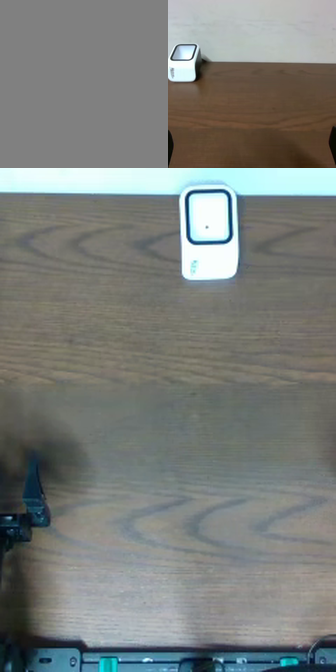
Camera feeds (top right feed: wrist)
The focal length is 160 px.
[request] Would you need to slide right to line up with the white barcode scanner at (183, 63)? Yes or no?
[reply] no
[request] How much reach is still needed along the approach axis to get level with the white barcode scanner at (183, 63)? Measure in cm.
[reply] about 36.8cm
